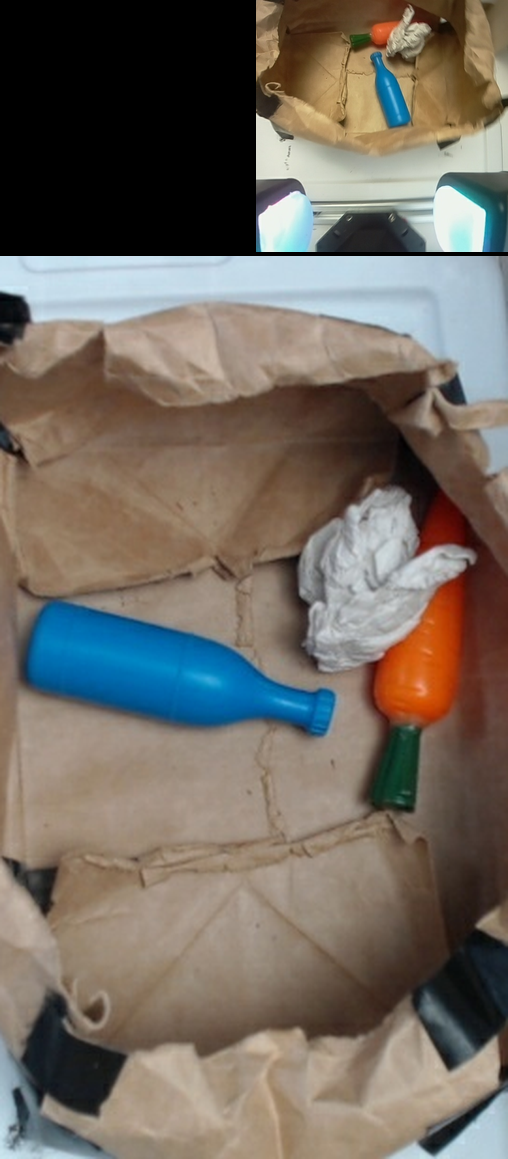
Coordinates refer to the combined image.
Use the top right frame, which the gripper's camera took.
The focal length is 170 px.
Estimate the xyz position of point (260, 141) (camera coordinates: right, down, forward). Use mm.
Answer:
(-182, 23, 238)

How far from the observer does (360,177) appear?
0.827 ft

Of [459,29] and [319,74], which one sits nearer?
[459,29]

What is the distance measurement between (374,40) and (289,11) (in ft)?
0.40

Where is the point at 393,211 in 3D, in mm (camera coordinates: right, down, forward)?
(17, 122, 243)

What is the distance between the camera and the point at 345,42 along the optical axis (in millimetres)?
255

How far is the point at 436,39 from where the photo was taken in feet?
0.88

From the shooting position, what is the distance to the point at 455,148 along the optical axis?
10.71 inches

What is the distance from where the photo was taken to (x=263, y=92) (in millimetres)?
122

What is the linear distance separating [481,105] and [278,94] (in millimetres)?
181

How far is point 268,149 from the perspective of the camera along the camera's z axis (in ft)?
0.78

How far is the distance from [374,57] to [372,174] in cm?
17.0

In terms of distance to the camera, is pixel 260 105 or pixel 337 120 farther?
pixel 337 120

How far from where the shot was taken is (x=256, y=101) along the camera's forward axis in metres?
0.13

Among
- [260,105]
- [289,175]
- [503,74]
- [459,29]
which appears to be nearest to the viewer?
[260,105]

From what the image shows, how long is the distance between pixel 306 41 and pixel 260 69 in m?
0.14

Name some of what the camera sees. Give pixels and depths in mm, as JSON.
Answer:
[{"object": "blue bottle", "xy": [391, 97], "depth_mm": 242}]

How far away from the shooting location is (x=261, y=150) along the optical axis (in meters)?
0.24
